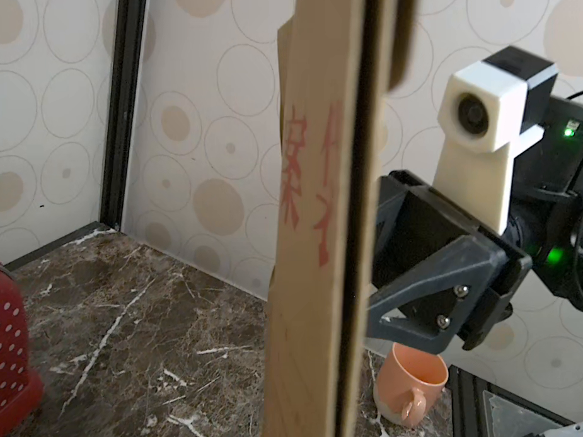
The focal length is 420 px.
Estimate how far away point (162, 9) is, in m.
0.702
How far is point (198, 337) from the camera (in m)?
0.644
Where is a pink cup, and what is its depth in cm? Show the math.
Pixel: (411, 378)
Edges: (377, 374), (438, 398)
Apparent span = sqrt((438 - 377)^2 + (398 - 374)^2) = 66 px
Actual span: about 9.0 cm
Depth = focal length * actual span / apparent span = 420 * 9.0 / 66 = 57.3 cm
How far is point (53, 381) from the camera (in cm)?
50.9
